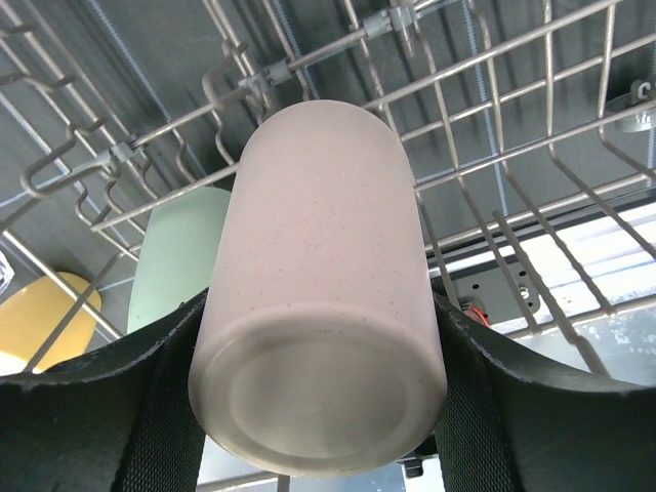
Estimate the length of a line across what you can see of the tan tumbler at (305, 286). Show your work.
Real span ≈ 6.1 cm
Endpoints: (215, 265), (436, 317)
Span in pixels = √((436 − 215)² + (317 − 265)²) = 227 px
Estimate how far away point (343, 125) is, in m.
0.14
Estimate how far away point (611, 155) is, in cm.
28.8
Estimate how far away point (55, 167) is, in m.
0.31
